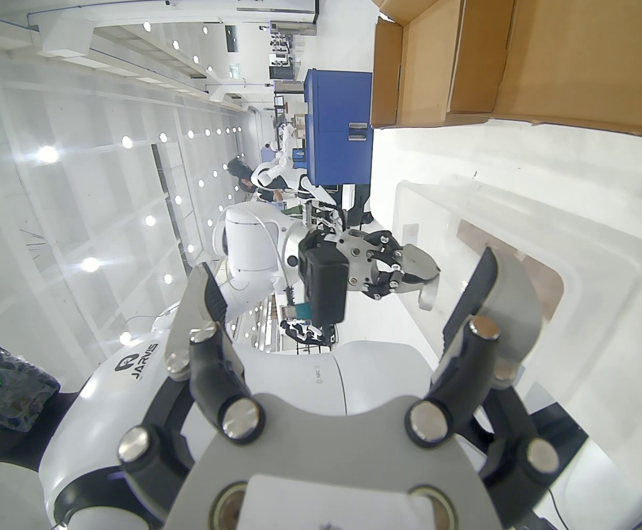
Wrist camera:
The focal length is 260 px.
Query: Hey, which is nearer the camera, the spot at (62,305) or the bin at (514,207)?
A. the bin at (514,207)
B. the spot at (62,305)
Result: A
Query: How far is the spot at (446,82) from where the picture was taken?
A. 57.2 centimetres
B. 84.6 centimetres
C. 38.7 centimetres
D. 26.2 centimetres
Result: C
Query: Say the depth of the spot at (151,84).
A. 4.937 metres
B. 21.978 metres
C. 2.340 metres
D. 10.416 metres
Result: A
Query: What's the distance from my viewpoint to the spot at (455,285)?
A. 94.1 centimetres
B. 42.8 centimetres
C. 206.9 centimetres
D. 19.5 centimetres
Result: B
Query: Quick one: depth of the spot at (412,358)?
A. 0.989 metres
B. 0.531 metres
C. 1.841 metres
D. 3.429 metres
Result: B
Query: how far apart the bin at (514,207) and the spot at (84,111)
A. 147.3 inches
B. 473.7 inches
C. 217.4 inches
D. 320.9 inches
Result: C
